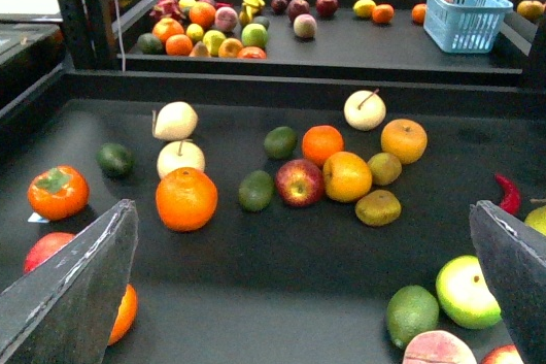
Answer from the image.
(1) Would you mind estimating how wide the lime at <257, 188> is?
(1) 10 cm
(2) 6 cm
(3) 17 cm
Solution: (2)
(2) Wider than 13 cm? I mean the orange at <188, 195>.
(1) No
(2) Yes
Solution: (1)
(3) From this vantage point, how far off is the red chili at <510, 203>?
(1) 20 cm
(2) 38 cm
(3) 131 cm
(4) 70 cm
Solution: (4)
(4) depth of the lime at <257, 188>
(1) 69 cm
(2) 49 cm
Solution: (1)
